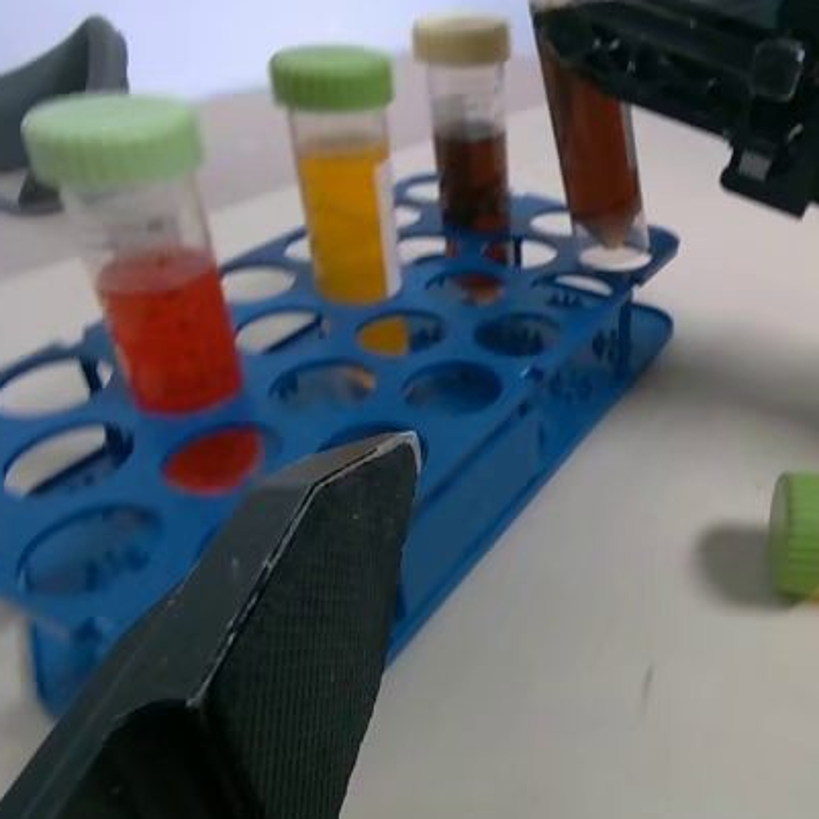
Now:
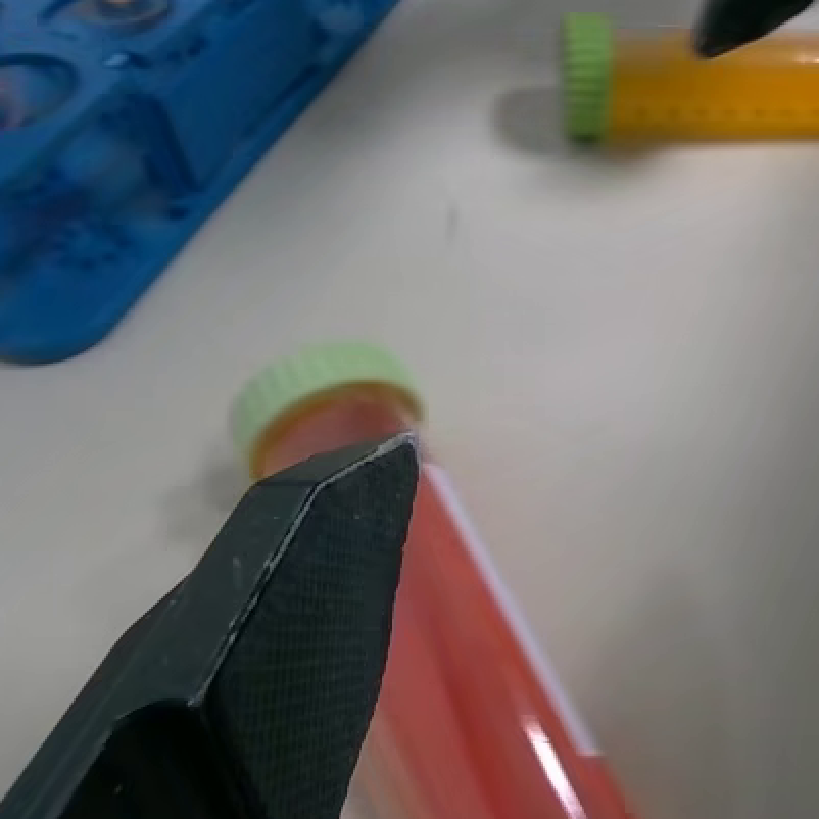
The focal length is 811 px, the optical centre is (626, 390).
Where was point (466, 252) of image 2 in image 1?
[668, 723]
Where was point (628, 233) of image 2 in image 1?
out of view
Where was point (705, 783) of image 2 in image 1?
out of view
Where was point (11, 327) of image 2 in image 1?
hidden
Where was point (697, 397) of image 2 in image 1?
out of view
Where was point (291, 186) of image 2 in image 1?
[497, 610]
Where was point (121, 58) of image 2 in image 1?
hidden
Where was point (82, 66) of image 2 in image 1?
hidden
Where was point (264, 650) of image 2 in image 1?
on the gripper
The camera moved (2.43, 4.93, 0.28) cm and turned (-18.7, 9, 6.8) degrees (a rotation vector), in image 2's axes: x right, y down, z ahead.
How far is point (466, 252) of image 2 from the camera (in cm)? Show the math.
Same point in image 1: (668, 723)
Lens distortion: small
With the camera's turn undone = (668, 723) rotated by (18.7, -9, -6.8) degrees = (562, 442)
Shift in y = 442 - 252 = 190 px
Pixels from centre = 442 - 390 = 52 px
Depth = (focal length × move down - pixels from centre × move ahead) / shift = (811 × 4.93 - 52 × 0.28) / 190 = (3998.23 - 14.56) / 190 = 3983.67 / 190 = 21.0 cm
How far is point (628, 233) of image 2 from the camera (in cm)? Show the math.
Same point in image 1: out of view, so can't triangulate
Estimated depth ≈ 21.2 cm
